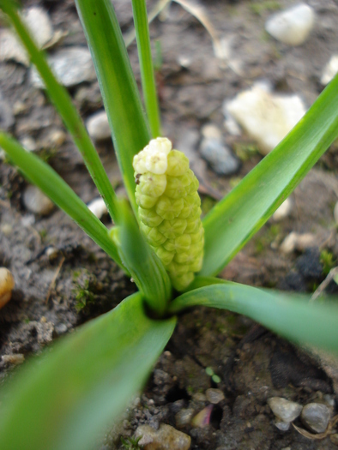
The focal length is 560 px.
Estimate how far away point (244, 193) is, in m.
0.117
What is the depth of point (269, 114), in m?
0.152
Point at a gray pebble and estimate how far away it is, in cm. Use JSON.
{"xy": [69, 67], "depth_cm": 15.6}
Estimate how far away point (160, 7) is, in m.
0.167
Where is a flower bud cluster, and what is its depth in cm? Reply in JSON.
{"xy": [169, 210], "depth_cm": 10.5}
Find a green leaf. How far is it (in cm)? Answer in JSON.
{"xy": [142, 262], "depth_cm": 9.9}
